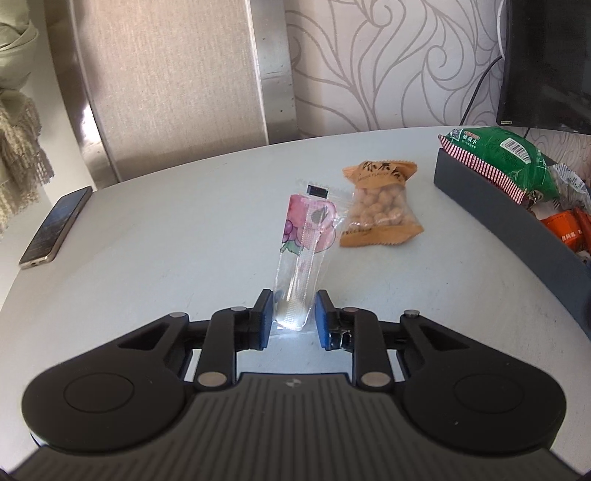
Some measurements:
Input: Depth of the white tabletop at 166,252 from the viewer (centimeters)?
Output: 23 centimeters
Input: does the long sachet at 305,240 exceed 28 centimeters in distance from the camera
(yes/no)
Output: no
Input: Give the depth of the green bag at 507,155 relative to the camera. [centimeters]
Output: 18 centimeters
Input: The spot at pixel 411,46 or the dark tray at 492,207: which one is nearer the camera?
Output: the dark tray at 492,207
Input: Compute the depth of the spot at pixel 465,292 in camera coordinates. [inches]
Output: 7 inches
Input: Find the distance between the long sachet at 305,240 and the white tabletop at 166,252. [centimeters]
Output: 15 centimeters
